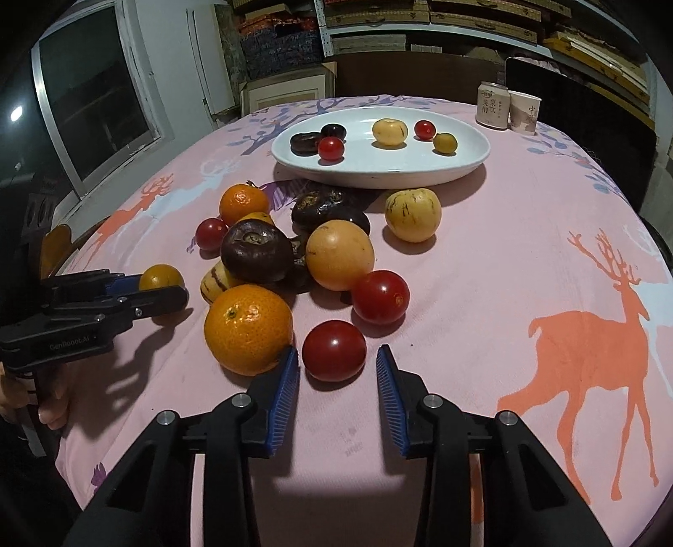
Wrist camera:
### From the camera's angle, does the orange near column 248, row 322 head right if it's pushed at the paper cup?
yes

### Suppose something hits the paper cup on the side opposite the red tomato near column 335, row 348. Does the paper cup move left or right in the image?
left

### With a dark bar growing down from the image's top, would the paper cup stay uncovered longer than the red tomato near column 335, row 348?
no

